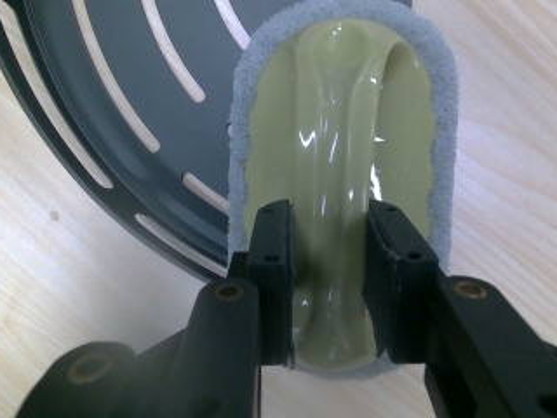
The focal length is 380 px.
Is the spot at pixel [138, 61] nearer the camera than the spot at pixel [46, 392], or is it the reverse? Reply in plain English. Of the spot at pixel [138, 61] and the spot at pixel [46, 392], the camera is closer to the spot at pixel [46, 392].
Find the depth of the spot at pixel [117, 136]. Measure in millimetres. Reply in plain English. Looking through the camera, the spot at pixel [117, 136] is about 230 mm away.
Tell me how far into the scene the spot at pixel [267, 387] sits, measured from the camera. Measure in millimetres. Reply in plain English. By my estimate, the spot at pixel [267, 387] is 247 mm from the camera.
